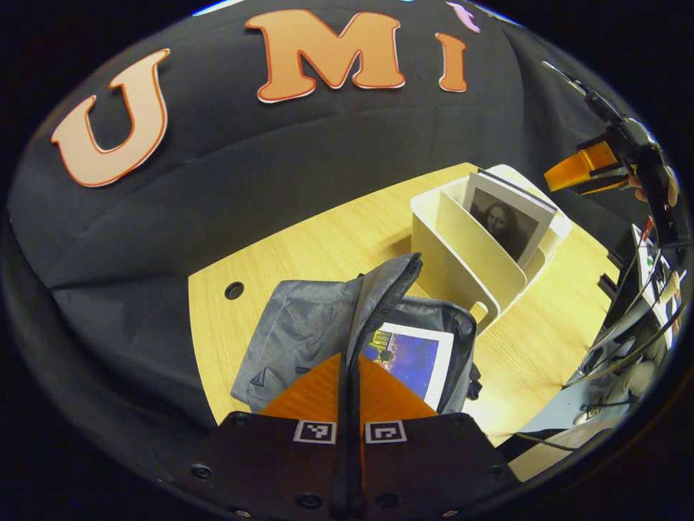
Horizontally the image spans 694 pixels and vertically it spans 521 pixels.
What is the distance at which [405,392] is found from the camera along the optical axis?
3.61 inches

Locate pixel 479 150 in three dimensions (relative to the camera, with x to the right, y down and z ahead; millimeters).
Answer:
(618, -581, 833)

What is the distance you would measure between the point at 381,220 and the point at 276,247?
30.0 cm

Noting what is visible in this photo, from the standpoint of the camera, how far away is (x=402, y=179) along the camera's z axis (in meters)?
0.734

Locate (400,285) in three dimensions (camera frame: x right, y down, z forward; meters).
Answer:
(0.037, 0.020, 0.157)

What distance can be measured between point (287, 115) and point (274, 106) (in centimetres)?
3.9

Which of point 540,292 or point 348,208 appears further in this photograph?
point 348,208

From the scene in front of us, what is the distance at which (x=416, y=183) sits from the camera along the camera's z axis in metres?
0.757

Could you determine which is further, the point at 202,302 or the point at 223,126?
the point at 202,302

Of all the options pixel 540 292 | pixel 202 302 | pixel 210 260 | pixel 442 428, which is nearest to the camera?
pixel 442 428

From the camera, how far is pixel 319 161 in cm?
51.4

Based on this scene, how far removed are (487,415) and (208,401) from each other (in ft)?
1.703

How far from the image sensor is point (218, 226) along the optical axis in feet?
1.637

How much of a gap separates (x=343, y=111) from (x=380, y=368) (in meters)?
0.553

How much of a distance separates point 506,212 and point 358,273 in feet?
1.122

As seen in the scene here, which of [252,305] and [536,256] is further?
[252,305]

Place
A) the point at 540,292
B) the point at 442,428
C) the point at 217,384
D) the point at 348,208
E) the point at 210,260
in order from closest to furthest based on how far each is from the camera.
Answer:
1. the point at 442,428
2. the point at 217,384
3. the point at 540,292
4. the point at 210,260
5. the point at 348,208

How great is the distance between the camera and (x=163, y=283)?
50.1 centimetres

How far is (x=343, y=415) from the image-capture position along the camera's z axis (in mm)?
75

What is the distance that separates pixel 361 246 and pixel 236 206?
0.325m

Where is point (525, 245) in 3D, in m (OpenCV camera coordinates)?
(0.329, -0.033, 0.334)

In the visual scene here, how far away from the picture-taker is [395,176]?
70.2 cm

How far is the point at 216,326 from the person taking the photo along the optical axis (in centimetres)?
44.1
